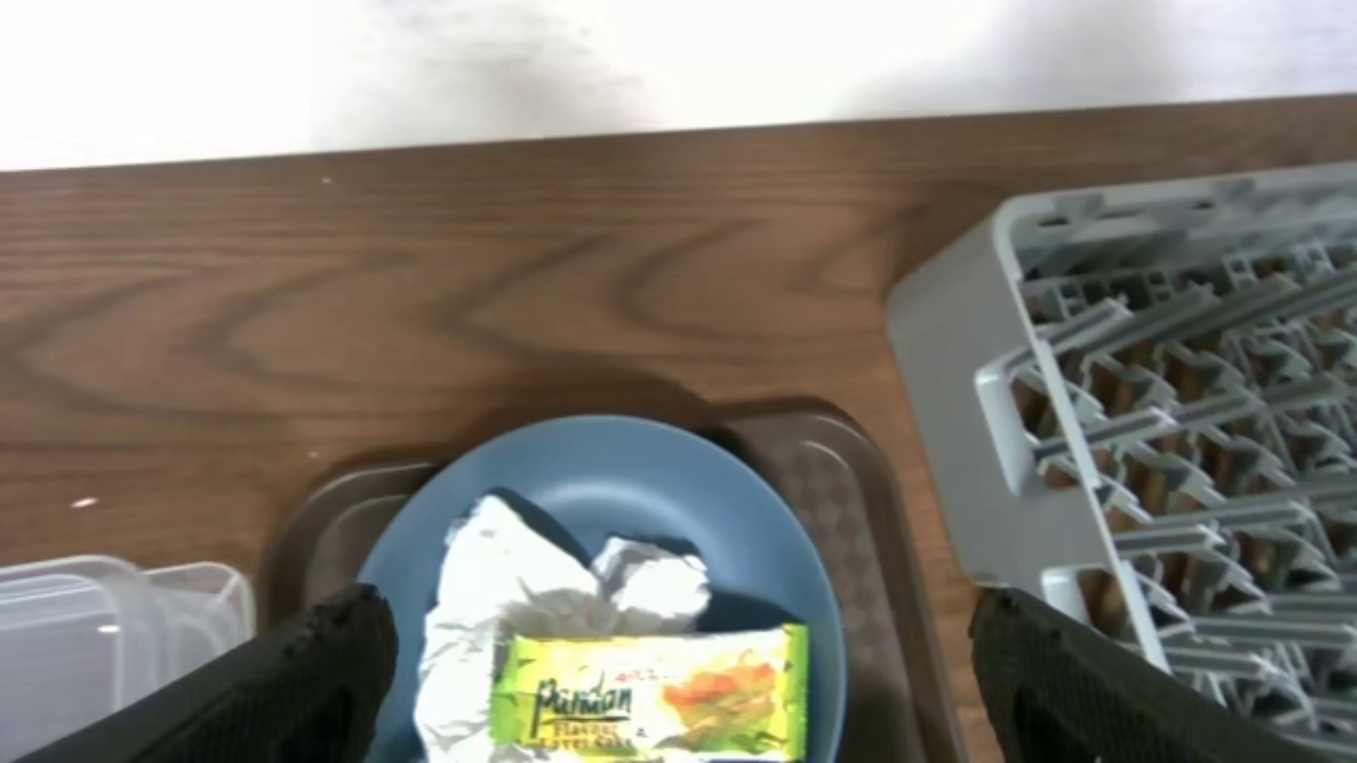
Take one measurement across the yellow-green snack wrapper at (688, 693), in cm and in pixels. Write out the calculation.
True size ≈ 12.9 cm
Endpoints: (495, 693), (804, 693)
Size in the image = 804 - 495 = 309 px
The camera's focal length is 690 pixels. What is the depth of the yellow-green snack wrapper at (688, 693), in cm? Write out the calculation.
Distance = focal length * true size / size in the image = 690 * 12.9 / 309 = 28.8 cm
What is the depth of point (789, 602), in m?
0.310
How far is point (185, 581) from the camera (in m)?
0.287
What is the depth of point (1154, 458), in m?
0.392
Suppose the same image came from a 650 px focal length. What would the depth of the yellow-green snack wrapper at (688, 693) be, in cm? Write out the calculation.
Distance = focal length * true size / size in the image = 650 * 12.9 / 309 = 27.1 cm
